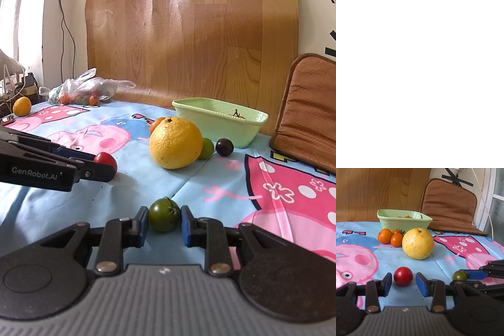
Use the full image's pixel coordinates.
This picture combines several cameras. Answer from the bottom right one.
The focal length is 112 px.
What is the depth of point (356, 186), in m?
0.373
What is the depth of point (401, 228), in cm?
31.6
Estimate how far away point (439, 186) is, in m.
0.447
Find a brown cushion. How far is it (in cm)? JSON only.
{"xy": [449, 206], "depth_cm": 51.0}
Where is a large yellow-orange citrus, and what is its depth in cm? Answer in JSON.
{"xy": [418, 243], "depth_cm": 20.3}
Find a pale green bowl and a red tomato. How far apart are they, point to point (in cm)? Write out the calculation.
Pale green bowl: at (402, 222), depth ≈ 30.0 cm
Red tomato: at (403, 276), depth ≈ 14.8 cm
Difference across the image ≈ 11.1 cm
Depth difference = 30.0 - 14.8 = 15.2 cm
Straight-line distance = √(difference across the image² + depth difference²) = √(11.1² + 15.2²) = 18.8 cm
